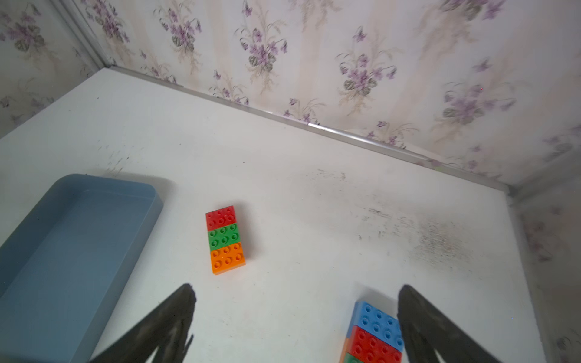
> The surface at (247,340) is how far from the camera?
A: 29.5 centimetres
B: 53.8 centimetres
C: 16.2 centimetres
A: 29.5 centimetres
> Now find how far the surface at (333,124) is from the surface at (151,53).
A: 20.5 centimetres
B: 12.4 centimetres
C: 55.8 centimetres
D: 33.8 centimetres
C: 55.8 centimetres
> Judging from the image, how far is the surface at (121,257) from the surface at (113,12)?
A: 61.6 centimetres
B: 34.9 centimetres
A: 61.6 centimetres
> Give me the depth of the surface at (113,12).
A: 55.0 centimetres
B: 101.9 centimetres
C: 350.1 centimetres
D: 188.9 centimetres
A: 55.0 centimetres
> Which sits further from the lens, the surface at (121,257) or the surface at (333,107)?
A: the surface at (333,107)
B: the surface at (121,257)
A: the surface at (333,107)
